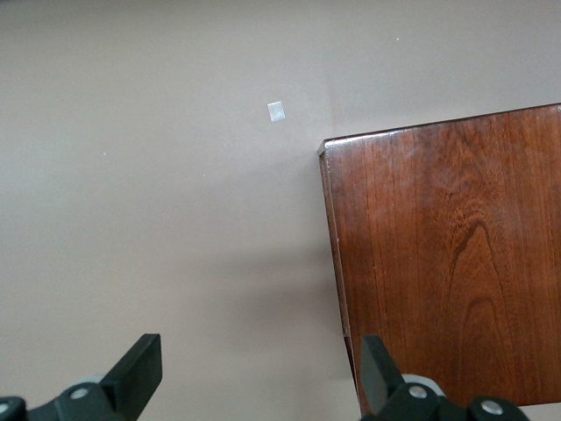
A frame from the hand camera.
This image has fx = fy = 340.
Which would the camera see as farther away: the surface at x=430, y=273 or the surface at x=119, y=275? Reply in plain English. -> In terms of distance to the camera, between the surface at x=430, y=273 and the surface at x=119, y=275 the larger belongs to the surface at x=119, y=275.
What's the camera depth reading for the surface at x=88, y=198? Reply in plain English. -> Seen from the camera, the surface at x=88, y=198 lies at a depth of 23.9 inches.
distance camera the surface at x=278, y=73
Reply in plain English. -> The range from the camera to the surface at x=278, y=73 is 22.1 inches.
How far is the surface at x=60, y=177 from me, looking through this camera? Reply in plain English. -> From the lens, the surface at x=60, y=177 is about 23.8 inches away.
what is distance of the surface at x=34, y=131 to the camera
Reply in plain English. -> The surface at x=34, y=131 appears at a camera distance of 23.4 inches.
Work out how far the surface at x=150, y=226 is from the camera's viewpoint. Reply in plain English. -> The surface at x=150, y=226 is at a depth of 23.9 inches.
